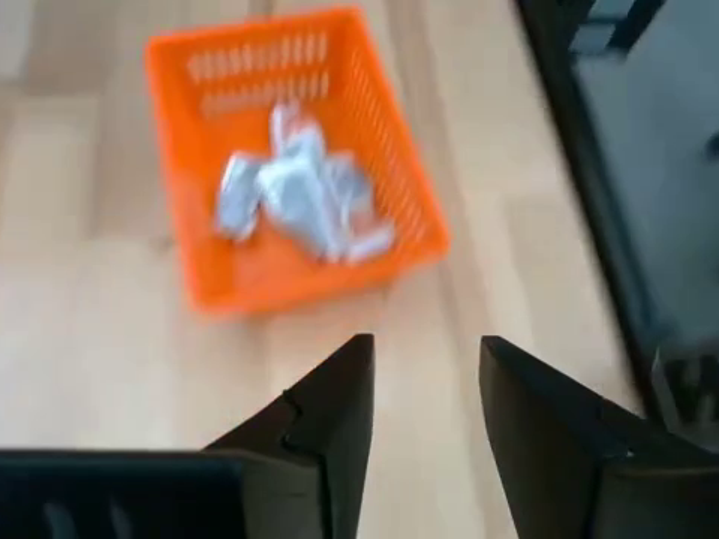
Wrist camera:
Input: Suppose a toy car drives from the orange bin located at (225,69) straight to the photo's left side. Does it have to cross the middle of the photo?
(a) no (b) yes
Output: a
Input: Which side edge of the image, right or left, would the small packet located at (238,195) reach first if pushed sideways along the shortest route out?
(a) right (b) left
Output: b
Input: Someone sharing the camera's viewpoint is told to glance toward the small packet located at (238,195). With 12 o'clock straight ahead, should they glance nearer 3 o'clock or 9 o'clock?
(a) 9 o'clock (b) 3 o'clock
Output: a
